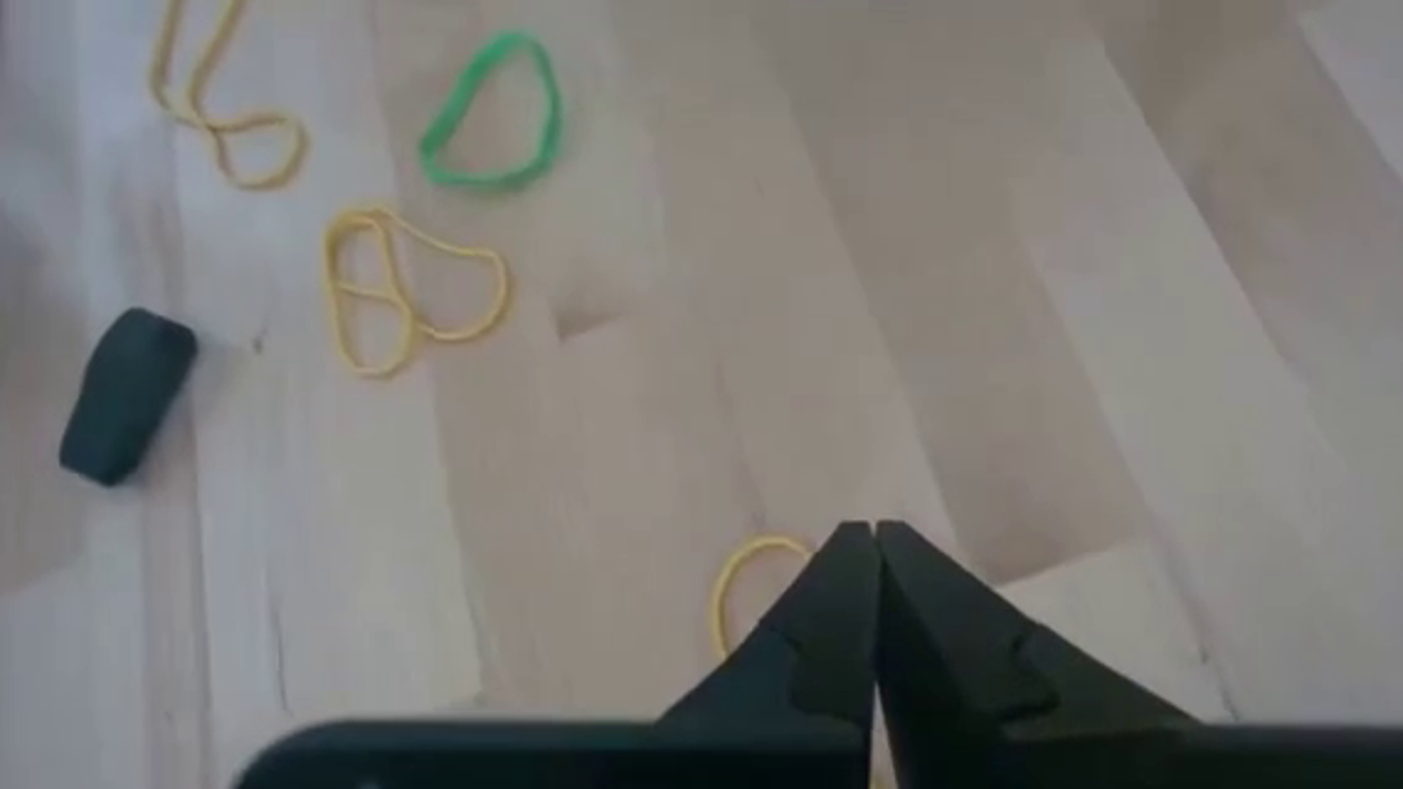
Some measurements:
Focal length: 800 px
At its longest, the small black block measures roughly 58 mm.
